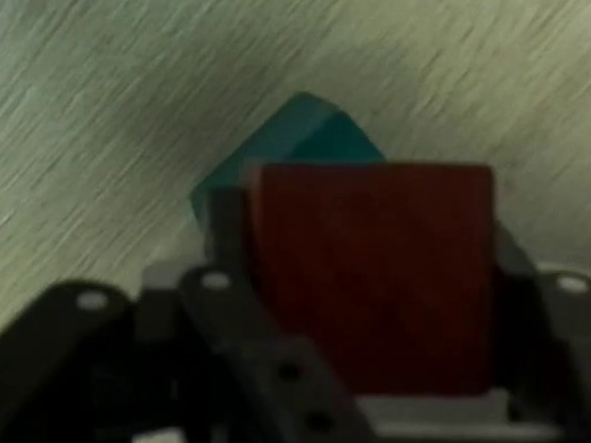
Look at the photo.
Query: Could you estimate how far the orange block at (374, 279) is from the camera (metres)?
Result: about 0.144 m
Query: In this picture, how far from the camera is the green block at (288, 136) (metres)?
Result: about 0.241 m
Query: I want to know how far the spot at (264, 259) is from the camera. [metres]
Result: about 0.141 m
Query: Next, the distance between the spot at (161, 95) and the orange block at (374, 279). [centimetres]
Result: about 13.7 cm
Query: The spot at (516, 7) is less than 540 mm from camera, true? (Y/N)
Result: Y
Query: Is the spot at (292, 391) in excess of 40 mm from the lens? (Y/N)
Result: Y
